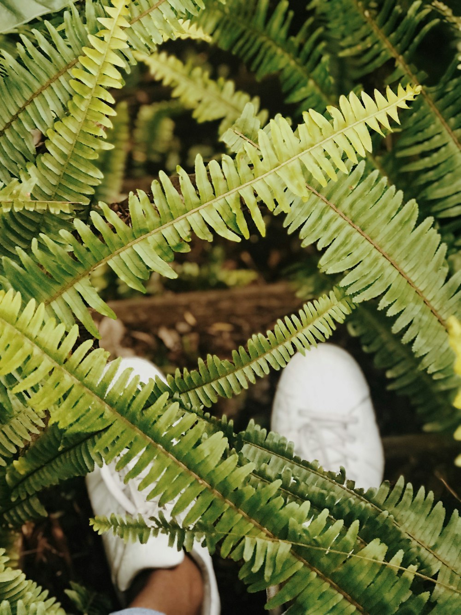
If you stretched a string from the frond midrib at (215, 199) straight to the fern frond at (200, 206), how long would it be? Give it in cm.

1.2

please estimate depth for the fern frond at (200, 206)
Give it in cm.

39.6

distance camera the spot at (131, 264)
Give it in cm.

40.0

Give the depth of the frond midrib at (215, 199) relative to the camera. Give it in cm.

39.3

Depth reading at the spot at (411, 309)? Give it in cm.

52.0

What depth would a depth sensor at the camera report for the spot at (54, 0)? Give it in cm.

45.2

